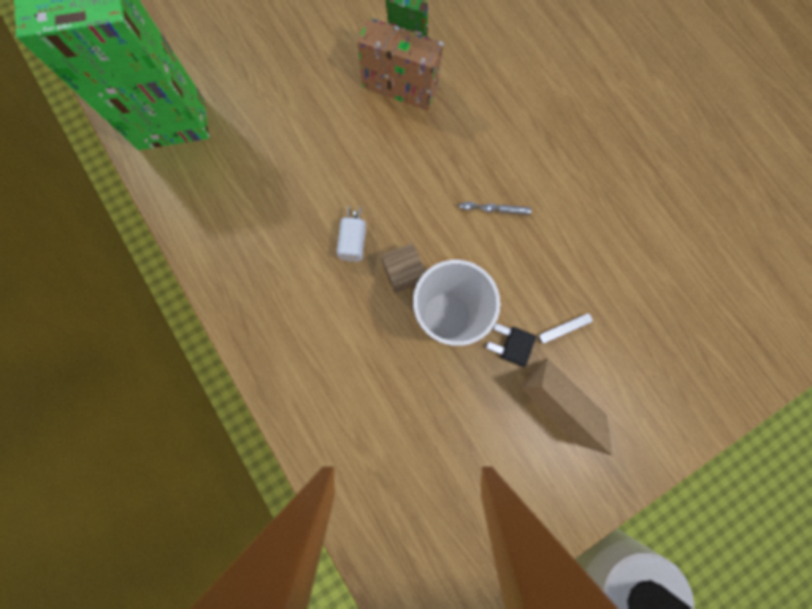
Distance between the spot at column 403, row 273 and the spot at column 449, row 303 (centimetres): 6.6
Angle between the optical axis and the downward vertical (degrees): 11
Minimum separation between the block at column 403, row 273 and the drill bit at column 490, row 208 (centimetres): 7.6
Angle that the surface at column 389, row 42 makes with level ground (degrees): 1
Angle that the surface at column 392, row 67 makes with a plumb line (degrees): 0
